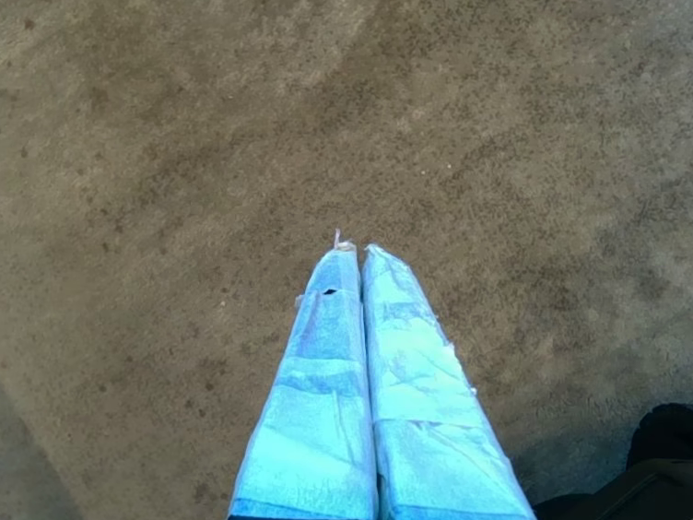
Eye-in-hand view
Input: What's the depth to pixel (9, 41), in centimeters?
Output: ~52.0 centimeters
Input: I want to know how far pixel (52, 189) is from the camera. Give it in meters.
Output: ~0.527 meters
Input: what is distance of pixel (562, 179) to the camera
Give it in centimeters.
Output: ~55.8 centimeters
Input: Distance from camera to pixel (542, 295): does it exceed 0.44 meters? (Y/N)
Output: Y
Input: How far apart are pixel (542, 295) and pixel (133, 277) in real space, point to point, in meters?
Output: ~0.376 meters
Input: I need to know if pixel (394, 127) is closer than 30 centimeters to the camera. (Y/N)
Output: N
